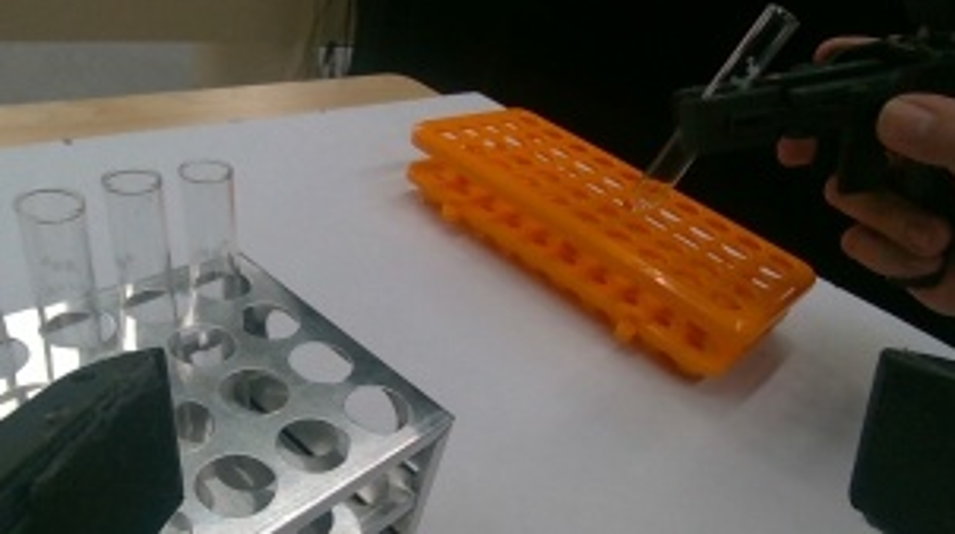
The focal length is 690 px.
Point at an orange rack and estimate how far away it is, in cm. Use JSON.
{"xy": [687, 282], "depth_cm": 36.3}
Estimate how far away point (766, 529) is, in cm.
30.2
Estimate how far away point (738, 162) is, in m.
1.079
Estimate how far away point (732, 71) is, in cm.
30.3
